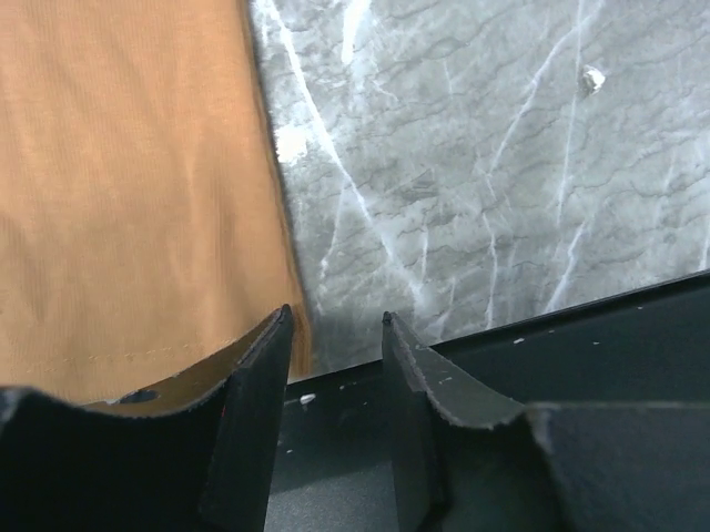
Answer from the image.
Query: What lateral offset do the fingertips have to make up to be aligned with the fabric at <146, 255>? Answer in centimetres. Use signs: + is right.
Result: -7.0
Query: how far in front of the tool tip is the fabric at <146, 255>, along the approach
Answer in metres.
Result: 0.023
